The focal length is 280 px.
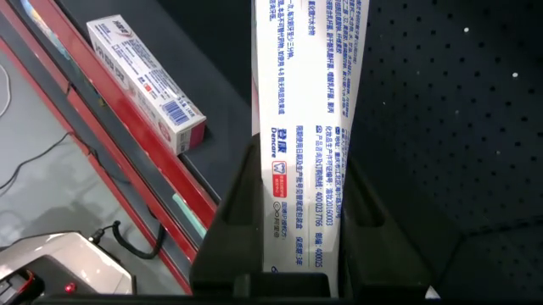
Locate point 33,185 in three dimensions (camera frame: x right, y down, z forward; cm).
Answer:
(-94.6, 13.1, 109.3)

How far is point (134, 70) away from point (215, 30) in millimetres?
213

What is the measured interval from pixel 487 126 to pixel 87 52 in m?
0.57

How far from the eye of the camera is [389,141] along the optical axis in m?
0.49

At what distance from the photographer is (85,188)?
3.686 ft

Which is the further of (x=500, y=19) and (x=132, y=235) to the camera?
(x=132, y=235)

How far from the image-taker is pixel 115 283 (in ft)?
2.83

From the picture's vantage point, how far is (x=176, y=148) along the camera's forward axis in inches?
13.58

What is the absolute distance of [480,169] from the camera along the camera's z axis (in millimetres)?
405

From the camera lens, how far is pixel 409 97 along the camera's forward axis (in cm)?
42.6

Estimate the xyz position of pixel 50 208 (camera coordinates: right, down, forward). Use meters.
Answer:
(-0.865, 0.219, 1.075)

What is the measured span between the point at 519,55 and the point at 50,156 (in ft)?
4.80

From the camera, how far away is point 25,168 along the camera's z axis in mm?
1111

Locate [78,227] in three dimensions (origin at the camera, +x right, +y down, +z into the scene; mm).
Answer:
(-751, 290, 1070)

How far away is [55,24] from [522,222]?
75.8 centimetres

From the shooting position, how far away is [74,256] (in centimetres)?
85.7

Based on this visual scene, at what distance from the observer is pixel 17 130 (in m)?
1.15

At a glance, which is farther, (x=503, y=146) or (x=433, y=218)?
(x=433, y=218)

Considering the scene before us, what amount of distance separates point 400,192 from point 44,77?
1.39 meters

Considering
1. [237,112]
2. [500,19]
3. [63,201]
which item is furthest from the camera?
[63,201]

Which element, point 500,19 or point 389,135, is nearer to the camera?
point 500,19

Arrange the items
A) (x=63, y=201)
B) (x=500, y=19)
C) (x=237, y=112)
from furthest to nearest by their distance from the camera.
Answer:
(x=63, y=201) > (x=237, y=112) > (x=500, y=19)

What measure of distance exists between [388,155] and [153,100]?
0.39m
